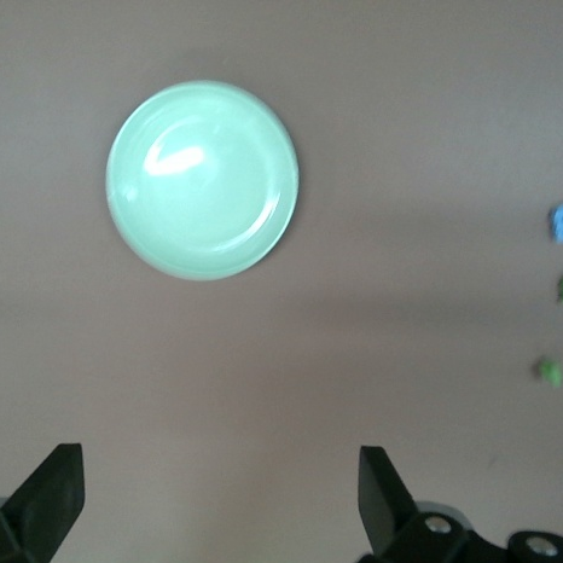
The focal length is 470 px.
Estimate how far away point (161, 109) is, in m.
0.485
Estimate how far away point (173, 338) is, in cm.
55.8
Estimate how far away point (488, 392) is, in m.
0.566
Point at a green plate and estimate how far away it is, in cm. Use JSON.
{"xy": [202, 163], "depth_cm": 50.5}
